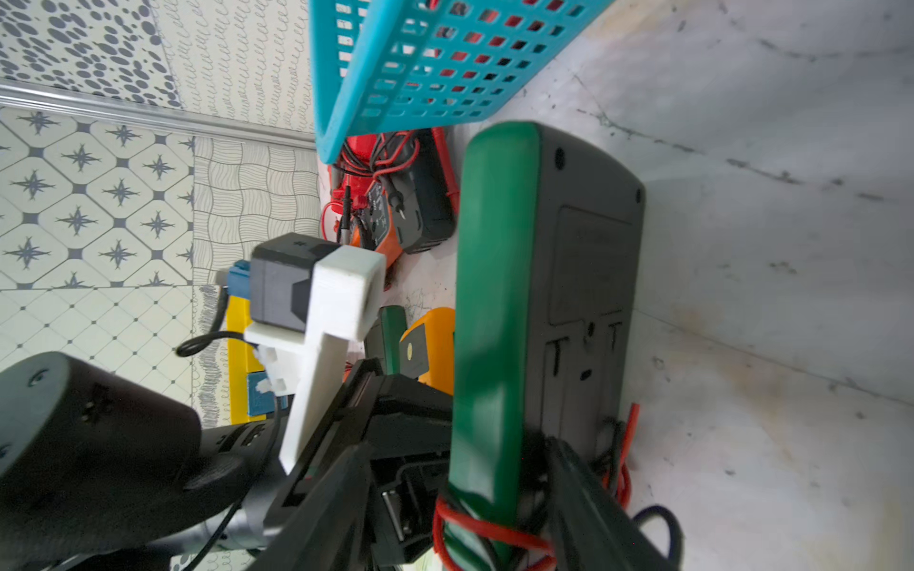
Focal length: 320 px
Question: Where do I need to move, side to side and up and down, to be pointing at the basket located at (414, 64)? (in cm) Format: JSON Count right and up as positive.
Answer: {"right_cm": -1.7, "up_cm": 10.4}

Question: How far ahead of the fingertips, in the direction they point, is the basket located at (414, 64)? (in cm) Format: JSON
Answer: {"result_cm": 9.8}

